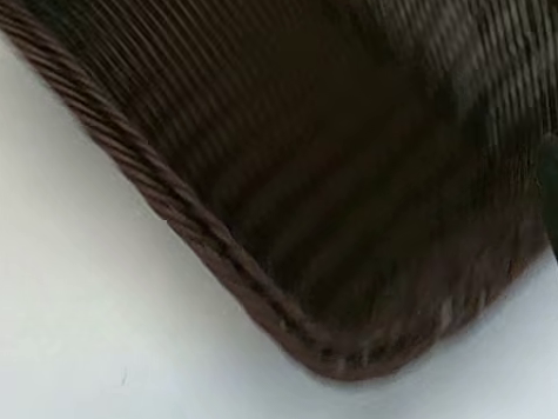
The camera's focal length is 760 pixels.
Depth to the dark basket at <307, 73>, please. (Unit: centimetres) 41.1 centimeters
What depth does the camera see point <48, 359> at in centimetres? 37.0 centimeters
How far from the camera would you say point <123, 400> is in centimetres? 36.6 centimeters
